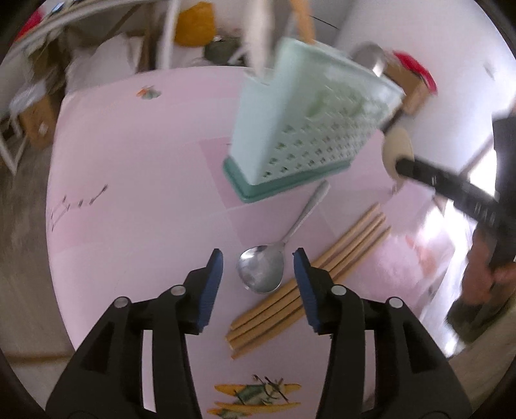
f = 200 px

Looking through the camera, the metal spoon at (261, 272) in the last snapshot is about 15.2 centimetres away.
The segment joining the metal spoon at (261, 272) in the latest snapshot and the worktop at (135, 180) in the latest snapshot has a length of 14.4 centimetres.
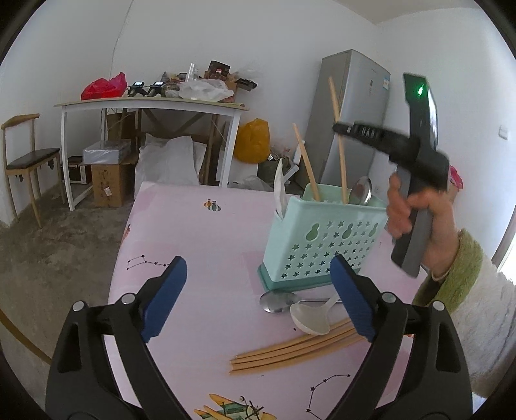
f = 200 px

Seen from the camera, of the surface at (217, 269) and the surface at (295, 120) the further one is the surface at (295, 120).
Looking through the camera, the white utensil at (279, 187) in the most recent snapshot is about 22.1 centimetres away.
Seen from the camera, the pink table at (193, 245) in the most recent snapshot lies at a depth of 30.8 centimetres.
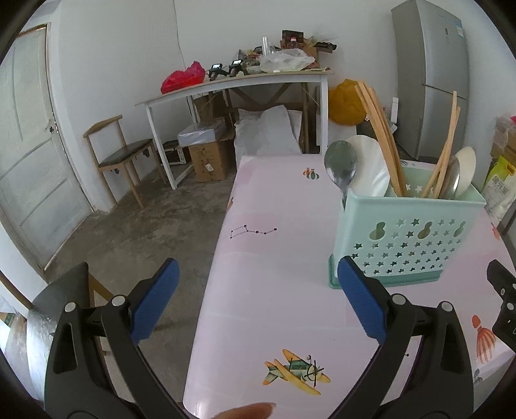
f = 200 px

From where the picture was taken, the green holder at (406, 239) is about 15.8 centimetres away.
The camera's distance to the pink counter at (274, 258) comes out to 27.8 centimetres.
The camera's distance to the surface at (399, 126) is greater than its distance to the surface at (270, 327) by 139.9 centimetres.
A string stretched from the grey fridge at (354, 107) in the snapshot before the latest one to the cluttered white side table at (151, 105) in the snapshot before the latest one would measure 171.6 centimetres.
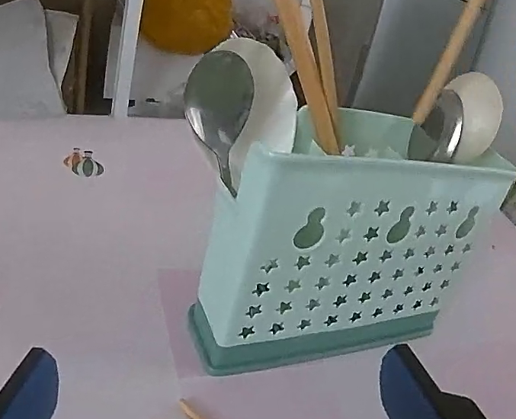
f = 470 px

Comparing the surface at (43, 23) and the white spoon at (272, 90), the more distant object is the surface at (43, 23).
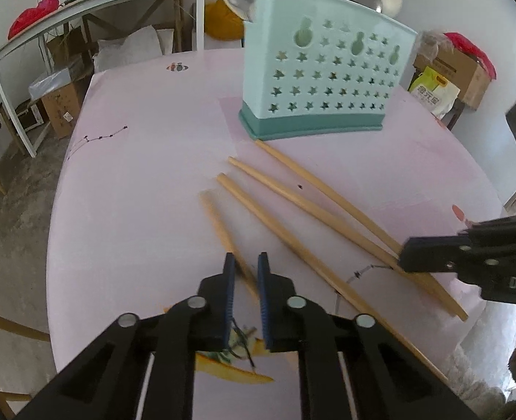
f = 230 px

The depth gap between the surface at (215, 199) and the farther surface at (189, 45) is 107.4 centimetres.
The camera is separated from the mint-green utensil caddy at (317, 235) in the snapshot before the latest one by 22.5 centimetres.
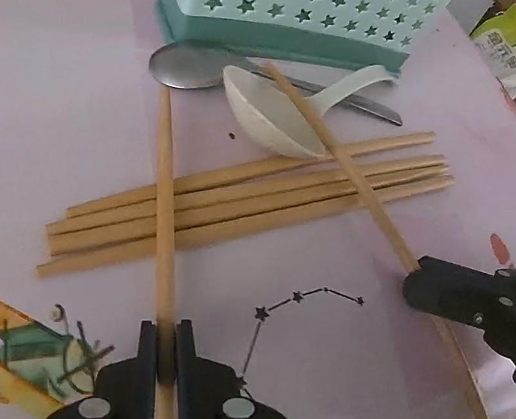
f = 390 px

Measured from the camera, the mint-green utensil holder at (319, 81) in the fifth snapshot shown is 17.1 centimetres away.
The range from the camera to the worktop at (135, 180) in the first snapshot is 16.4 centimetres.
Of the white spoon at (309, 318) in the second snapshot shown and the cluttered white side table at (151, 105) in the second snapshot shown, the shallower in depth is the white spoon.
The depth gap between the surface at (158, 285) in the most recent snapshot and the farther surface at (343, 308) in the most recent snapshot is 3.9 centimetres.
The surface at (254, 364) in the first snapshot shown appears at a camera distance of 11.0 centimetres.
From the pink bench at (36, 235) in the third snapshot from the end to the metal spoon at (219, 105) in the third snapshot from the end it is 19.2 centimetres.
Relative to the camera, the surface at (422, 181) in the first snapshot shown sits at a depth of 12.7 centimetres.
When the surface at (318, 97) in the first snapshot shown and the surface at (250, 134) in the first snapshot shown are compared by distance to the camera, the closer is the surface at (318, 97) in the first snapshot shown.
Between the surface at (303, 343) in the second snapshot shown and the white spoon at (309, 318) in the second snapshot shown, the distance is 3.3 centimetres.
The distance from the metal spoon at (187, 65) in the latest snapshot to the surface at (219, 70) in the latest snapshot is 1.8 centimetres.
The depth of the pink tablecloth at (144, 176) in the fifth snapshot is 16.4 centimetres.
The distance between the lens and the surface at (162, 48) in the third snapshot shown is 149.5 centimetres.
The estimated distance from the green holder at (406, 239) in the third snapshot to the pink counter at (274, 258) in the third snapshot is 18.0 centimetres.
